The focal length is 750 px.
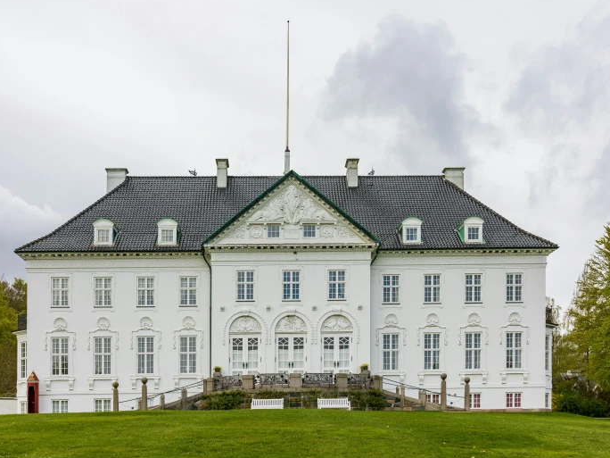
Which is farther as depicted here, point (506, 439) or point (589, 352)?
point (589, 352)

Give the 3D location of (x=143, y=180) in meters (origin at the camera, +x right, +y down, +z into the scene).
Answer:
(-9.94, -2.96, 45.72)

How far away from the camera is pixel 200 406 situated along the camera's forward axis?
34198mm

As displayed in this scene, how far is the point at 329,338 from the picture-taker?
39423 millimetres

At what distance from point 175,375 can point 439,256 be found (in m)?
15.7

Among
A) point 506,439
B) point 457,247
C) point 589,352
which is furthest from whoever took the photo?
point 589,352

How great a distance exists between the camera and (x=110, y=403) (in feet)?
131

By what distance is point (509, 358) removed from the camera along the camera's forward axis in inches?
1617

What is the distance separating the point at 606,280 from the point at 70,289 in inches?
1204

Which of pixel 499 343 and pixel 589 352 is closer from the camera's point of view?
pixel 499 343

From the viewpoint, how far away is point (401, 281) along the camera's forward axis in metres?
41.2

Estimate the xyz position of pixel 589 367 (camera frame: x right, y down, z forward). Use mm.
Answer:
(16645, 8103, 44268)

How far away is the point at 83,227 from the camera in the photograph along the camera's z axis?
137 ft

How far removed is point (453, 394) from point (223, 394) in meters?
13.6

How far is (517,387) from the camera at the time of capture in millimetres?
40906

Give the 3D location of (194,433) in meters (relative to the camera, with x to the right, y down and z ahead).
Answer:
(-3.36, 6.24, 22.80)

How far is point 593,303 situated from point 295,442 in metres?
33.3

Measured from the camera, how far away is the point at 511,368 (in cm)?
4096

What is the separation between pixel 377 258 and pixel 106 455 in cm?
2389

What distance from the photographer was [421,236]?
41748mm

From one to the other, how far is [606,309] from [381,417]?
2243cm

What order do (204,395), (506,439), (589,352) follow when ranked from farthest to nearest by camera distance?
1. (589,352)
2. (204,395)
3. (506,439)
